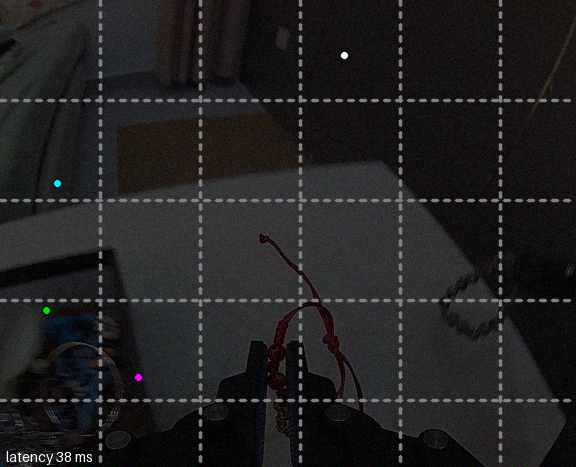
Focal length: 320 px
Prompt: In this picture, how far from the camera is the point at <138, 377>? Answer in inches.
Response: The point at <138, 377> sits about 5.1 in away.

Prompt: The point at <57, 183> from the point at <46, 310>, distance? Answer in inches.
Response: I'd say 21.2 in.

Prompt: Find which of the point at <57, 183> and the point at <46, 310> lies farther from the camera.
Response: It's the point at <57, 183>.

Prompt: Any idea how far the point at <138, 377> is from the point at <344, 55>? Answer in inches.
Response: I get 39.2 in.

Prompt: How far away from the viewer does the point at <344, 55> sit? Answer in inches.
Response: I'd estimate 34.1 in.

